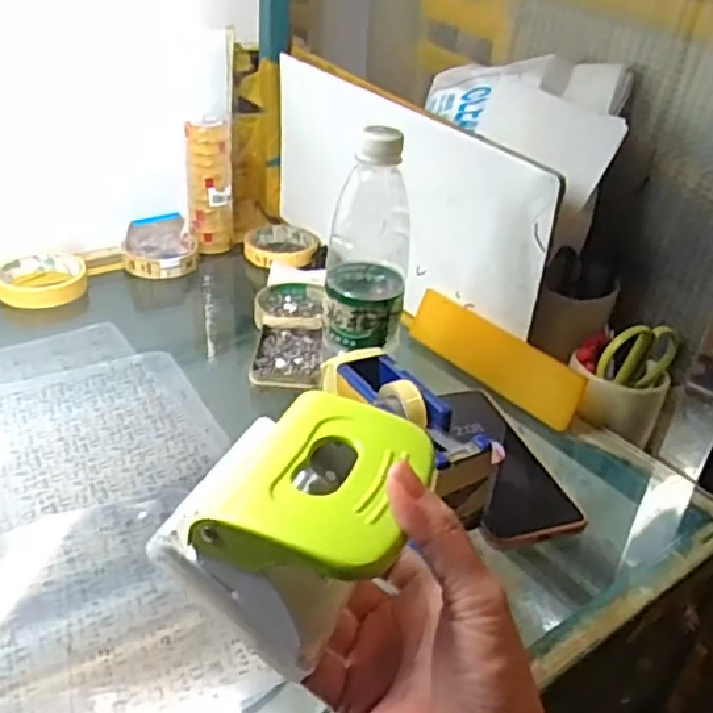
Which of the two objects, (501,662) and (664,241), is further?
(664,241)

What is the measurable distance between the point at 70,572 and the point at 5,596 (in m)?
0.037

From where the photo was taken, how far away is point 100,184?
3.012 ft

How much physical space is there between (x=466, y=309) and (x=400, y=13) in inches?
18.58

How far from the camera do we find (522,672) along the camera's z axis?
0.861 ft

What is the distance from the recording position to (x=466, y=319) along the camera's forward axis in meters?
0.678

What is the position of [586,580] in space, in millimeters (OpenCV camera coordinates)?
(220, 215, 702)

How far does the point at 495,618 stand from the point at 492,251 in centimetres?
43.6

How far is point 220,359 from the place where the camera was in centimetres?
96.2

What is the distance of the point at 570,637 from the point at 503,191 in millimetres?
359

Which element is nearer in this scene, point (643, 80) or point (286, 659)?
point (286, 659)

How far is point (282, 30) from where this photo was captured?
2.725 ft

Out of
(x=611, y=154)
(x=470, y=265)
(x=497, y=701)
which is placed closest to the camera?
(x=497, y=701)

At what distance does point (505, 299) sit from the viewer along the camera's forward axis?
65.0cm

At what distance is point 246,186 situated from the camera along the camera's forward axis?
0.942 metres

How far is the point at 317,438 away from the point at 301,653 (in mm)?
84

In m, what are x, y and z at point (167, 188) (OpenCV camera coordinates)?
(-0.236, -0.209, 0.914)

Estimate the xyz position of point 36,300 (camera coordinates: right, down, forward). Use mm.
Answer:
(-330, -58, 755)

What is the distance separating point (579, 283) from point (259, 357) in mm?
313

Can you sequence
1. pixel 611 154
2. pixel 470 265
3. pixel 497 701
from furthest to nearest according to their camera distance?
pixel 470 265, pixel 611 154, pixel 497 701

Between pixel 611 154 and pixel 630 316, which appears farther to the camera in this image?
pixel 630 316

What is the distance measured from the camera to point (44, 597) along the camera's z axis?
1.409 ft

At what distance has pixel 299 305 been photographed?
74.7 centimetres
